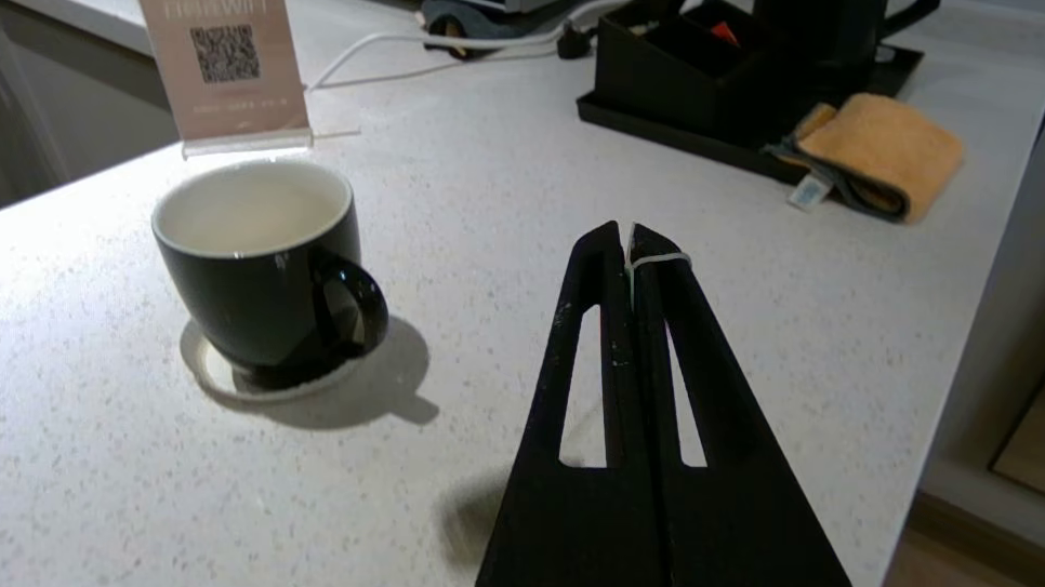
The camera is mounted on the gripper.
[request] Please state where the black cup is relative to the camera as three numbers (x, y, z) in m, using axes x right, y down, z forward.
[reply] (-0.137, -0.009, 0.309)
